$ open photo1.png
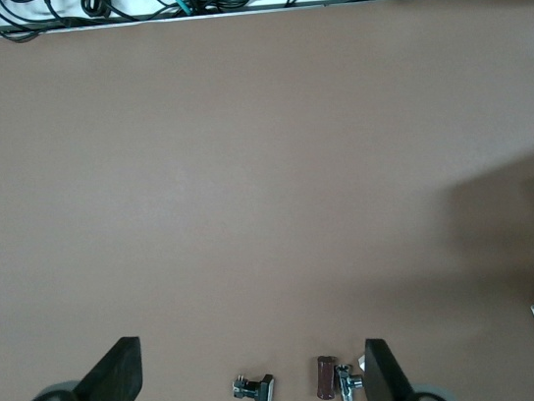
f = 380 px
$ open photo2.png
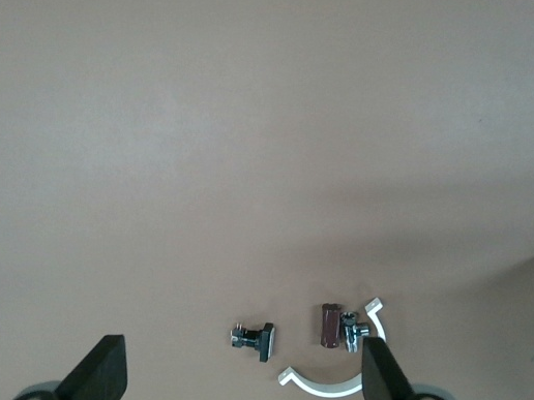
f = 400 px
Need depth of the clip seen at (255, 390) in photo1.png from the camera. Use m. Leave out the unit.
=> 0.606
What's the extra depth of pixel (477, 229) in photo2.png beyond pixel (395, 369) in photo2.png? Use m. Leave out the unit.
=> 0.482
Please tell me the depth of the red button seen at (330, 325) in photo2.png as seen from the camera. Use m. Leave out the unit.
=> 0.602
